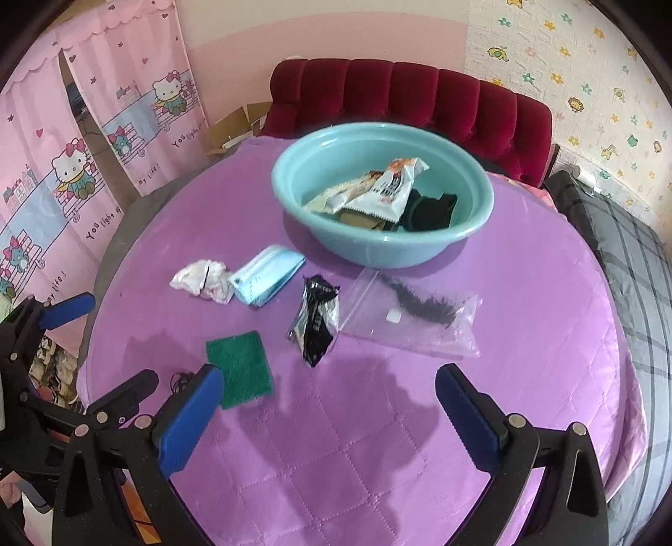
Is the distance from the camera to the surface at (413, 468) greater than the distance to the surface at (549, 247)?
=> No.
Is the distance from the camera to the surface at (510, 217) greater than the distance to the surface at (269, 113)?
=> No.
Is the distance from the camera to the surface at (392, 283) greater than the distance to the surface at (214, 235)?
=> No.
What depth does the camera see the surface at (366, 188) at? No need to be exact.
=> 33 cm.
